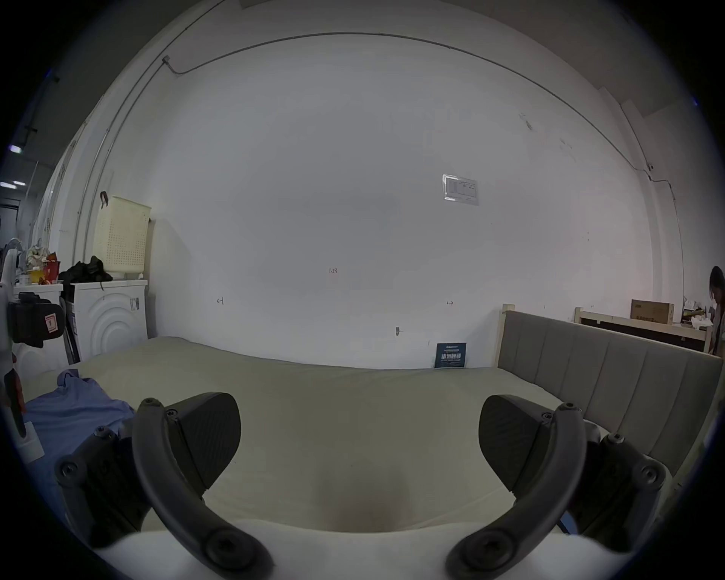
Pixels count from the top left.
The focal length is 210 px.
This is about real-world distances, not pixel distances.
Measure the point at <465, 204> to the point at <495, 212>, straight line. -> 20.9 centimeters
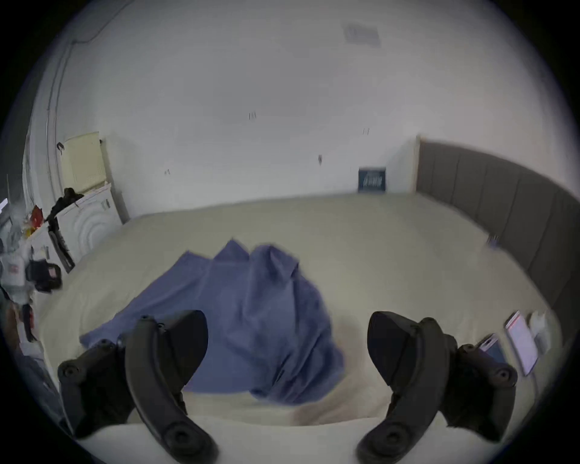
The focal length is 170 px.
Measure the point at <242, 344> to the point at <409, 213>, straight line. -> 69.5 centimeters
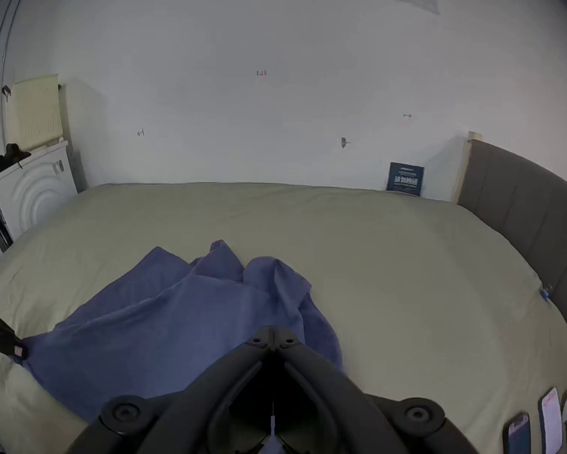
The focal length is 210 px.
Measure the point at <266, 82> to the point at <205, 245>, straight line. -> 67.7 centimeters
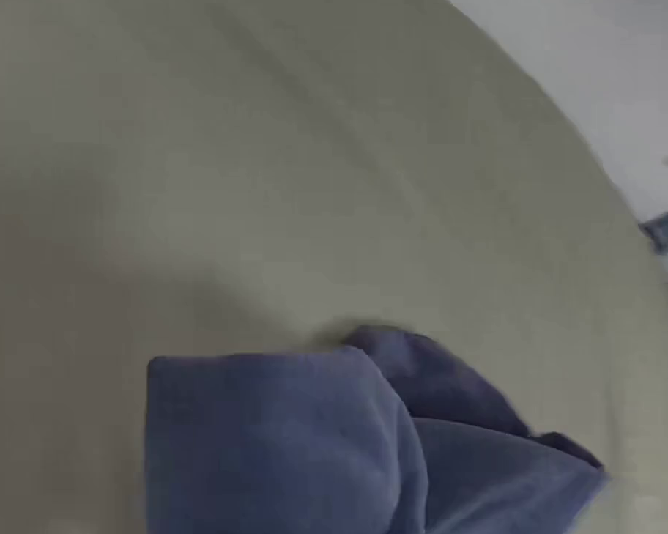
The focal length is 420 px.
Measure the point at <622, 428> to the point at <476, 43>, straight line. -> 59.4 centimeters
